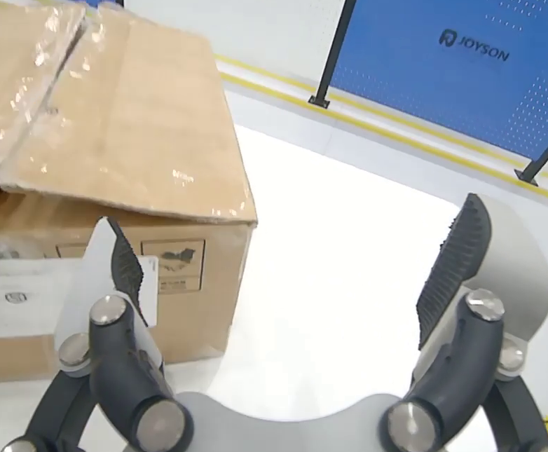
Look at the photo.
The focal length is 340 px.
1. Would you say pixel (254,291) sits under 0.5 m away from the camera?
Yep.
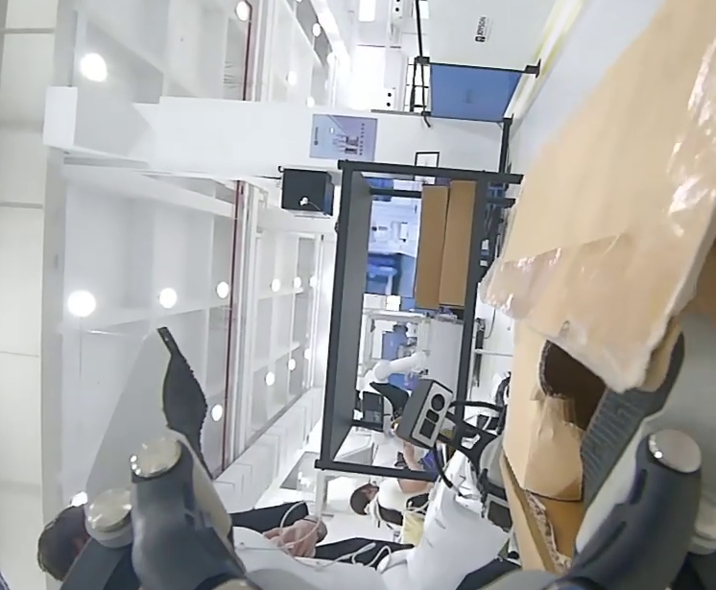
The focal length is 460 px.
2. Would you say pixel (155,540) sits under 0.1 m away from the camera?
Yep.
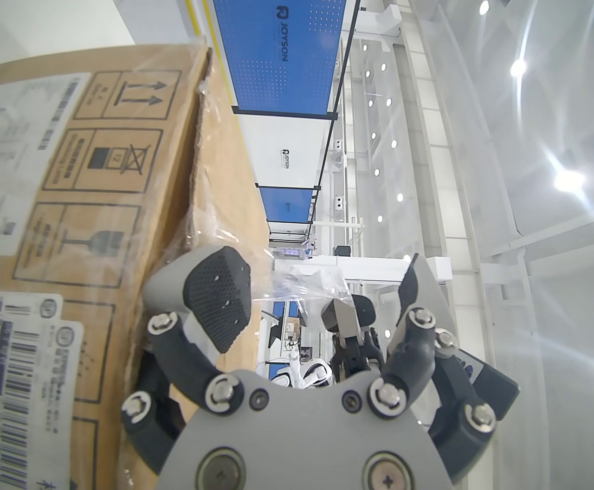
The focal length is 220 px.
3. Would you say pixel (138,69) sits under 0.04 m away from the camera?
Nope.
